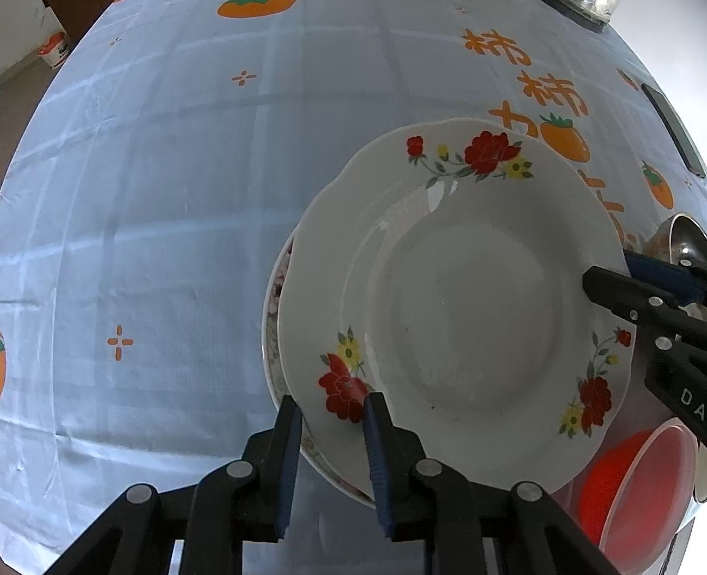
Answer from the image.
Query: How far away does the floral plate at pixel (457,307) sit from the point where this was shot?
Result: I'd estimate 15.0 centimeters.
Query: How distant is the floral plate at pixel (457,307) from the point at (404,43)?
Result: Roughly 25.5 centimeters.
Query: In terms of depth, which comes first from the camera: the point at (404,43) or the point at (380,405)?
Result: The point at (380,405) is closest.
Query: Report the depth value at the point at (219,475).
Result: Close to 6.6 centimeters.
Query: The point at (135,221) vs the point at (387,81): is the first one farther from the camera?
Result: No.
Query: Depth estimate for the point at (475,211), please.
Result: It's about 15.0 centimeters away.
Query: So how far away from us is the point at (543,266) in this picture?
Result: Roughly 15.5 centimeters.
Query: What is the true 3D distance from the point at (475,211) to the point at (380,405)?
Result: That's roughly 10.0 centimeters.
